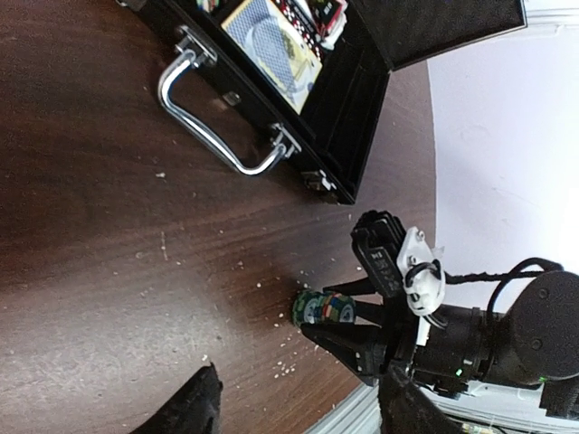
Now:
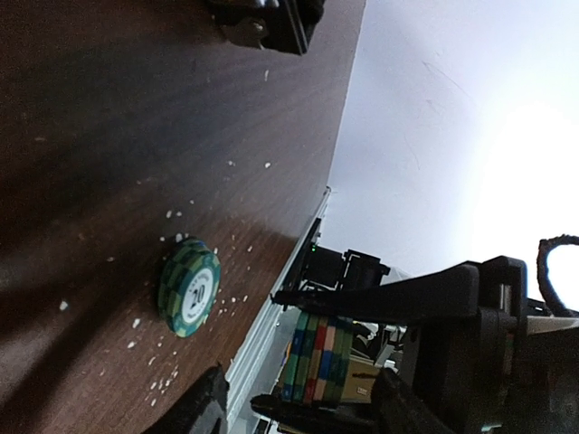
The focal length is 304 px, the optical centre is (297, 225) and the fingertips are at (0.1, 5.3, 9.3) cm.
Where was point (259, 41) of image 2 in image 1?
[336, 201]
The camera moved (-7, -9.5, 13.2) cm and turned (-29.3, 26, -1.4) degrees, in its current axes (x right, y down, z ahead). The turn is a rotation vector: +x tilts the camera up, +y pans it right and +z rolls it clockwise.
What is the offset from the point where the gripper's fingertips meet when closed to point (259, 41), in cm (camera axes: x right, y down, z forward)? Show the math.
Same point in image 1: (336, 201)
Lens distortion: noticeable, but triangulation still works here
Corrected for the turn = (336, 201) rotated by (29.3, -26, 1.4) degrees = (187, 11)
Shift in x = 187 - 259 = -72 px
Pixels from centre = 187 - 297 = -110 px
Depth = (focal length · move right - pixels from centre · move ahead) / shift = (304 · (-7) - (-110) · 13.2) / (-72) = (-2128 - (-1452)) / (-72) = -676 / (-72) = 9.4 cm
Right of the camera ≈ -1.4 cm
Down from the camera ≈ -6.6 cm
Offset = (right, down, depth) - fingertips = (-1.4, -6.6, 9.4) - (0.1, 5.3, 9.3) = (-1.5, -11.9, 0.1) cm
If I closed now, would that point be between the fingertips? no
